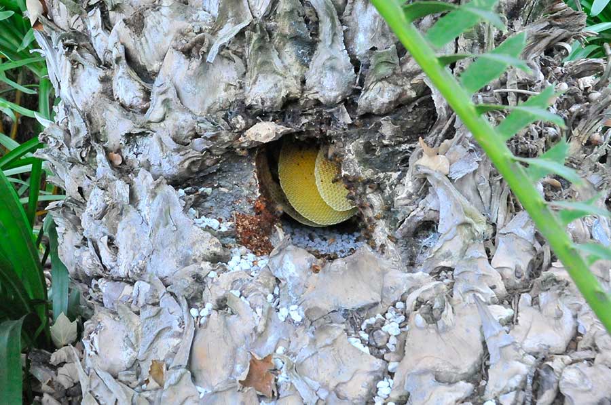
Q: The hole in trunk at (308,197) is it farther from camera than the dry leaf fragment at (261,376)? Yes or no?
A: yes
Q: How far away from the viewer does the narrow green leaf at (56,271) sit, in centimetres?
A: The depth is 120 cm.
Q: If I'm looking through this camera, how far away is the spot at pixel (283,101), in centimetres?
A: It's about 98 cm away.
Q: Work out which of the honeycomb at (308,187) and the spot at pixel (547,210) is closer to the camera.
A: The nearer one is the spot at pixel (547,210).
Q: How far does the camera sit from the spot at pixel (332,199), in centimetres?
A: 109 cm or so.
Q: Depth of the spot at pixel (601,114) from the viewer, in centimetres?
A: Around 101 cm.
